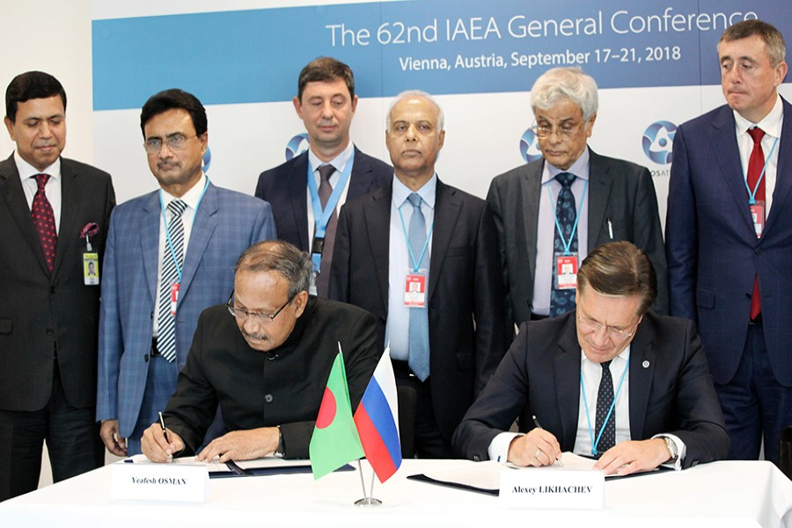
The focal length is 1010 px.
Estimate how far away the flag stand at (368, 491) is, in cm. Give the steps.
Endpoints: (360, 458), (358, 506)
True size ≈ 12.0 cm
Size in pixels = √((360 − 358)² + (506 − 458)²) = 48 px
Distance = focal length × true size / size in pixels = 1010 × 12.0 / 48 = 252.5 cm
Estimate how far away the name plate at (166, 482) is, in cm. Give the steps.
Endpoints: (111, 480), (209, 484)
True size ≈ 25.0 cm
Size in pixels = √((209 − 111)² + (484 − 480)²) = 98 px
Distance = focal length × true size / size in pixels = 1010 × 25.0 / 98 = 257.7 cm
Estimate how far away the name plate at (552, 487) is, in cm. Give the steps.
Endpoints: (499, 486), (605, 489)
True size ≈ 25.0 cm
Size in pixels = √((605 − 499)² + (489 − 486)²) = 106 px
Distance = focal length × true size / size in pixels = 1010 × 25.0 / 106 = 238.2 cm
